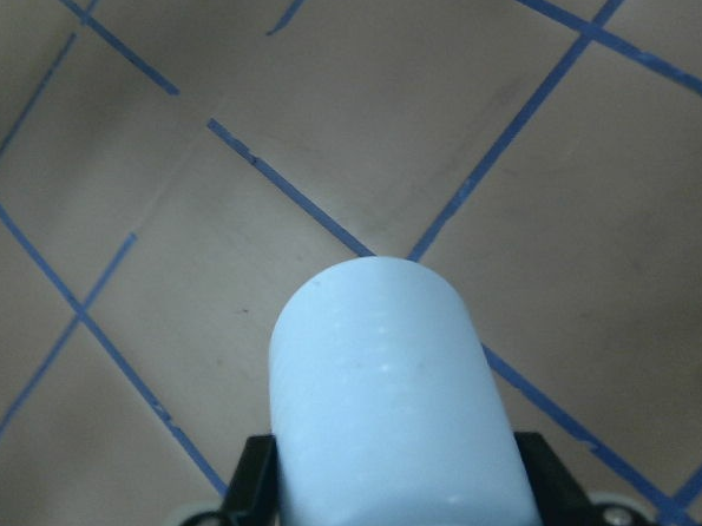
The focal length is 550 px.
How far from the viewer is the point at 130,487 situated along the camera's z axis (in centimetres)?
51.3

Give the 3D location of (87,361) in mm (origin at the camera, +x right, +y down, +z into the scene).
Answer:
(-266, 100, 555)

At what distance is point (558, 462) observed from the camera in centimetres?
13.3

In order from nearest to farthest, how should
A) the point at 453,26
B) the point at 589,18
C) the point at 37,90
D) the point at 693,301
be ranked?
the point at 693,301 < the point at 589,18 < the point at 453,26 < the point at 37,90

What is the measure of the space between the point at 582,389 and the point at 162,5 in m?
0.55

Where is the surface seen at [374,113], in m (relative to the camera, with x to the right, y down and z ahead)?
(0.020, -0.127, 0.464)

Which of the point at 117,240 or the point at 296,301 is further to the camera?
the point at 117,240

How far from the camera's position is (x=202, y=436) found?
0.49 metres

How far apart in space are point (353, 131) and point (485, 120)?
0.11 meters

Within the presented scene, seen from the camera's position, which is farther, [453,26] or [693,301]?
[453,26]

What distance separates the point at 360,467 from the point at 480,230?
12.51 inches

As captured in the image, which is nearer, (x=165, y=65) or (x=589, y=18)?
(x=589, y=18)

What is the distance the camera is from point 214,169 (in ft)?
1.72

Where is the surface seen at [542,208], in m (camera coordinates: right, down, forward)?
(0.140, -0.040, 0.399)

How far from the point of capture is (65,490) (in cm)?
54.4

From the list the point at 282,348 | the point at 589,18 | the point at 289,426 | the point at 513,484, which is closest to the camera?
the point at 513,484

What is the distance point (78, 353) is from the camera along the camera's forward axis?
562 mm

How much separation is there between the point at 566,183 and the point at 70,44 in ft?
1.88

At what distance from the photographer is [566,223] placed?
39.1cm

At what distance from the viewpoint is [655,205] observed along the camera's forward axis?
0.37m

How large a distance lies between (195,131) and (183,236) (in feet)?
0.35

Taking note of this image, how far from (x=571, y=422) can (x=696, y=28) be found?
287mm

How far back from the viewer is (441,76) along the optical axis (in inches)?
17.48
